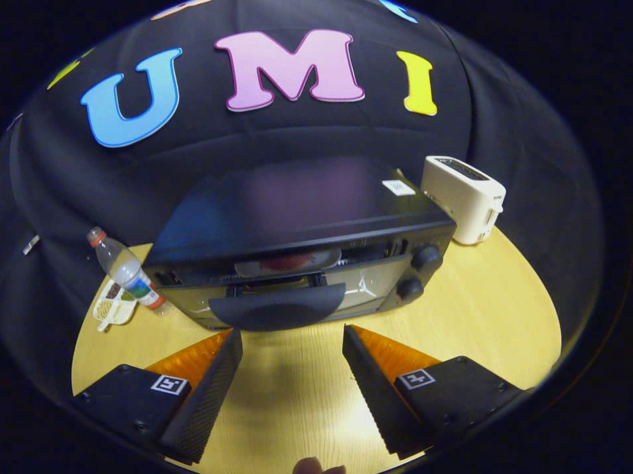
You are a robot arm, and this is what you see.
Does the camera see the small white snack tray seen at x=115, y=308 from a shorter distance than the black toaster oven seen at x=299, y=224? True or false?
False
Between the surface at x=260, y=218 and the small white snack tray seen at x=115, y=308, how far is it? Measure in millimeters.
416
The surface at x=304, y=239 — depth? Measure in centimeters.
17.7
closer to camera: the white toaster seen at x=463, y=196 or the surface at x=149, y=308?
surface at x=149, y=308
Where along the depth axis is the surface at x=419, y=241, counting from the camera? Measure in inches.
7.7
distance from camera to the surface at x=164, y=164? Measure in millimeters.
445
